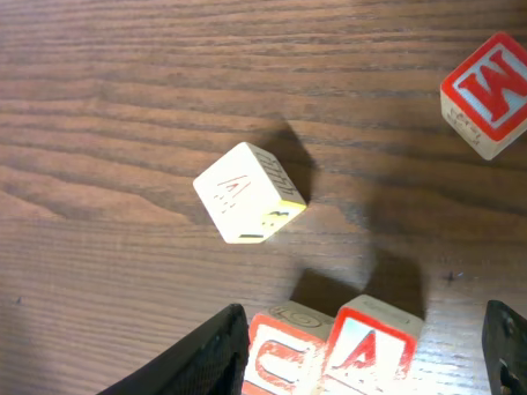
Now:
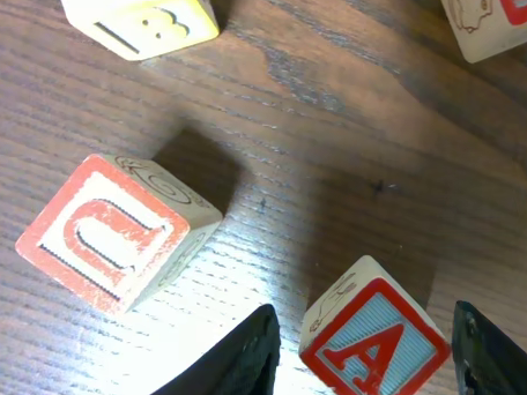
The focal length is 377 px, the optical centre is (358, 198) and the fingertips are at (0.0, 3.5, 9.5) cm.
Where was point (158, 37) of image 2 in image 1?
[272, 225]
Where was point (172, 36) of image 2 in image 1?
[280, 221]
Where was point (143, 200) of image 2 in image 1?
[292, 334]
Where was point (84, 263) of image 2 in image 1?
[271, 385]
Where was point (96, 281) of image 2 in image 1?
out of view
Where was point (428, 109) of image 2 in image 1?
[468, 206]
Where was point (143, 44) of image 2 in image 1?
[265, 232]
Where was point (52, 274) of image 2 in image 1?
out of view
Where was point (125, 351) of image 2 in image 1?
out of view
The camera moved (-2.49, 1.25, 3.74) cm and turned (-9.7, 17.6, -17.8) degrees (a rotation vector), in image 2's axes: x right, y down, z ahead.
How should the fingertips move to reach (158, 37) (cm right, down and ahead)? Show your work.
In image 1: (272, 225)
Lens distortion: small
Without the rotation = (272, 225) rotated by (9.7, -17.6, 17.8) degrees = (142, 110)
Disparity in y = 110 - 37 = 73 px
Pixels from centre = 110 - 198 = -88 px
Depth = (focal length × move down - pixels from centre × move ahead) / disparity = (377 × 1.25 - (-88) × 3.74) / 73 = (471.25 - (-329.12)) / 73 = 800.37 / 73 = 11.0 cm
Right of the camera = (x - centre x) × depth / focal length = (158 - 358) × 11.0 / 377 = -5.8 cm
Down from the camera = (y - centre y) × depth / focal length = (37 - 198) × 11.0 / 377 = -4.7 cm
From the fingertips = (right, down, depth) - fingertips = (-5.8, -4.7, 11.0) - (0.0, 3.5, 9.5) = (-5.8, -8.2, 1.5) cm
Is that point where the fingertips would close? no
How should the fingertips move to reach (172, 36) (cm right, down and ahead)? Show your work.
In image 1: (280, 221)
Lens distortion: small
Without the rotation = (280, 221) rotated by (9.7, -17.6, 17.8) degrees = (153, 108)
Disparity in y = 108 - 36 = 72 px
Pixels from centre = 108 - 198 = -90 px
Depth = (focal length × move down - pixels from centre × move ahead) / disparity = (377 × 1.25 - (-90) × 3.74) / 72 = (471.25 - (-336.6)) / 72 = 807.85 / 72 = 11.2 cm
Right of the camera = (x - centre x) × depth / focal length = (172 - 358) × 11.2 / 377 = -5.5 cm
Down from the camera = (y - centre y) × depth / focal length = (36 - 198) × 11.2 / 377 = -4.8 cm
From the fingertips = (right, down, depth) - fingertips = (-5.5, -4.8, 11.2) - (0.0, 3.5, 9.5) = (-5.5, -8.3, 1.7) cm
Is that point where the fingertips would close? no
